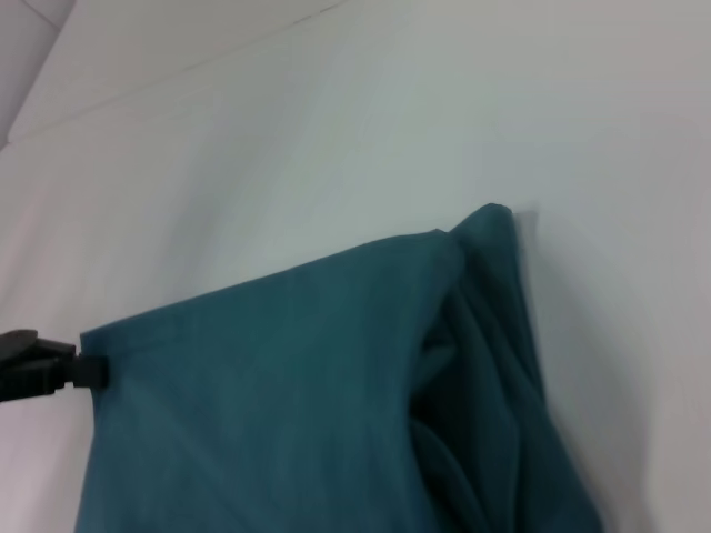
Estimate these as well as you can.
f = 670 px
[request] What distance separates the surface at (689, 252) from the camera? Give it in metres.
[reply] Roughly 0.258 m.
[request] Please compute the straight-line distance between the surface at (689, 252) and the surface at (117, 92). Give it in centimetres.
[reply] Roughly 64.0 cm.
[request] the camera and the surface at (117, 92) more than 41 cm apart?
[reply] Yes.
